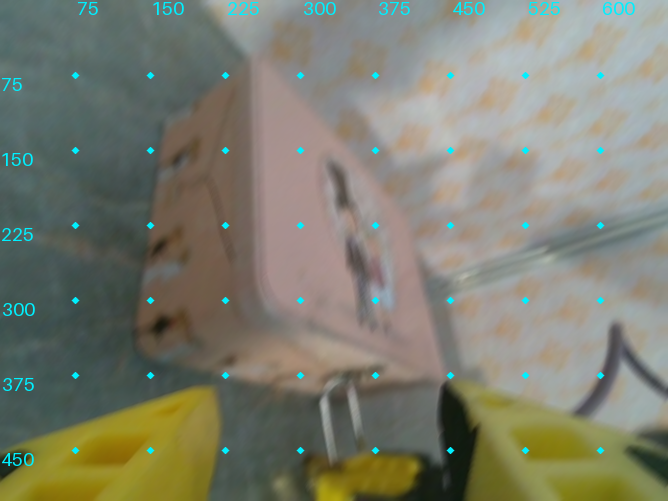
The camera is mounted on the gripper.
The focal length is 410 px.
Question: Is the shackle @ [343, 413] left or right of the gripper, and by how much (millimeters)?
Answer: 8 millimetres right.

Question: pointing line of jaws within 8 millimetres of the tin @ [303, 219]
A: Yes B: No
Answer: B

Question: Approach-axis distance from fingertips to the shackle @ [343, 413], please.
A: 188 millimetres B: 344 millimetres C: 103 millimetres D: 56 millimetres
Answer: A

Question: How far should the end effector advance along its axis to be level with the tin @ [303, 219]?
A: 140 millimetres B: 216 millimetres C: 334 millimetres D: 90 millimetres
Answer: A

